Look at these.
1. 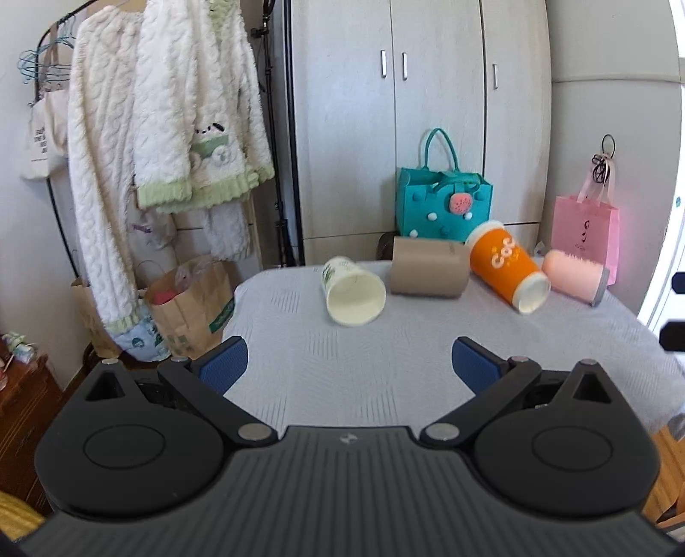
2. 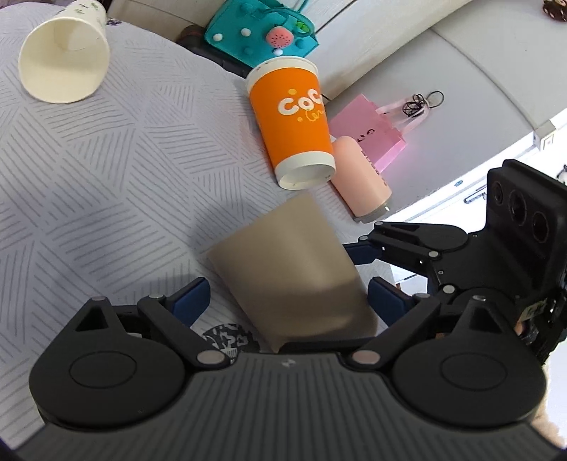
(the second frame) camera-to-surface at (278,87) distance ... 24.6 centimeters
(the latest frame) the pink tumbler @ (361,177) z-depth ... 32.3 centimeters
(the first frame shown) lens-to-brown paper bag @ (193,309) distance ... 92.0 centimeters
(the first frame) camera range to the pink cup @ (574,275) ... 39.3 centimeters
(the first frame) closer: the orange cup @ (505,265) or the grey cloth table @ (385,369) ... The grey cloth table
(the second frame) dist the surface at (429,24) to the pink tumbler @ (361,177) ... 109.8 centimeters
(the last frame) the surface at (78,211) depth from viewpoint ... 11.7 centimeters
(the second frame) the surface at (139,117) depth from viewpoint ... 17.4 centimeters
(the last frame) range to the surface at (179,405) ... 4.2 centimeters
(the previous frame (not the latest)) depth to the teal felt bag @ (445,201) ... 92.9 centimeters
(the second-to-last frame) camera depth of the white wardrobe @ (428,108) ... 98.0 centimeters
